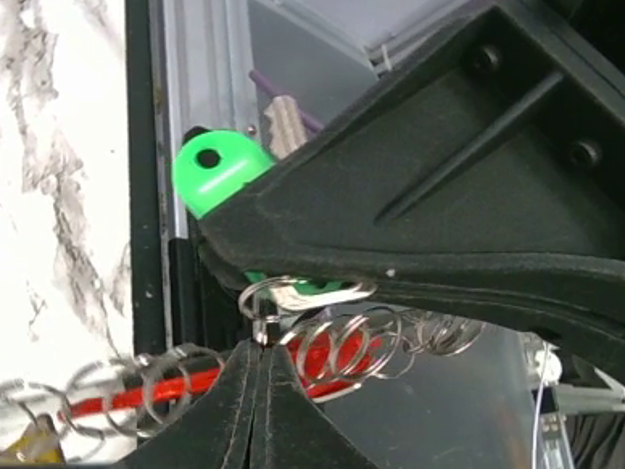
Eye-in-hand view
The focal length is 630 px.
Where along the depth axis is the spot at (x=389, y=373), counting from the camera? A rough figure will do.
543 mm
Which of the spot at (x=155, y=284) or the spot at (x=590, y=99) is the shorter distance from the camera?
The spot at (x=590, y=99)
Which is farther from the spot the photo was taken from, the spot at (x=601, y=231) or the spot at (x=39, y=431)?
The spot at (x=39, y=431)
